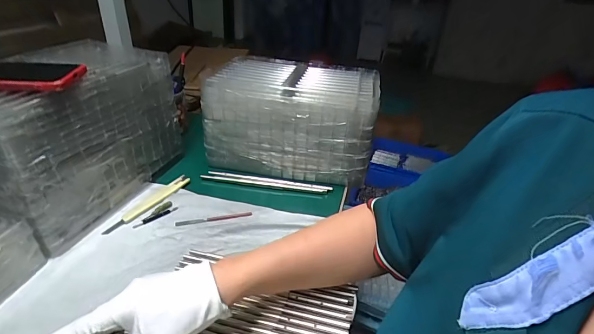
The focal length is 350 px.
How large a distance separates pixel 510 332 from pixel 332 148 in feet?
1.35

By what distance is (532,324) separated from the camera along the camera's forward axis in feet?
0.53

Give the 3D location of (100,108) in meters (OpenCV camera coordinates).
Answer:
(-0.250, -0.075, 0.449)

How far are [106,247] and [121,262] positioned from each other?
0.04m

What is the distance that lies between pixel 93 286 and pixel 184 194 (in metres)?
0.18

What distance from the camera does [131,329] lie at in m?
0.28

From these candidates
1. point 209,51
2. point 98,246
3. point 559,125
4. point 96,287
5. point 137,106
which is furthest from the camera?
point 209,51

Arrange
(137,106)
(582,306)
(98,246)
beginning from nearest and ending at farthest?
(582,306) < (98,246) < (137,106)

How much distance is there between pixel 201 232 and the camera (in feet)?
1.58

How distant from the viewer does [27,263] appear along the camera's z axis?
40.1cm

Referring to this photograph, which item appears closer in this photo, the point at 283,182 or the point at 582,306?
the point at 582,306

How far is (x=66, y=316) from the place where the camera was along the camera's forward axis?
37.3 centimetres

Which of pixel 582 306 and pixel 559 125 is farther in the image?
pixel 559 125

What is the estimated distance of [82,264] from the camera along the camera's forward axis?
1.391 ft

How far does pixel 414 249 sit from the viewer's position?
1.013ft

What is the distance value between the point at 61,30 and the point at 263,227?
5.197 ft

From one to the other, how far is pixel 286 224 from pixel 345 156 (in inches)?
5.95

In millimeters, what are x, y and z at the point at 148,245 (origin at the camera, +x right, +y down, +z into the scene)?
(-194, 103, 461)

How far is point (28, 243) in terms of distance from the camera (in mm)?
400

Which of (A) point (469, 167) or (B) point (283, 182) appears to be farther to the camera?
(B) point (283, 182)

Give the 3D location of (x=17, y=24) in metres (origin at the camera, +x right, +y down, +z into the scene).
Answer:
(-1.170, -0.598, 1.475)

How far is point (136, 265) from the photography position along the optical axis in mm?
433

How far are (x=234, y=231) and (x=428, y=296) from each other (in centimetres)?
29.9
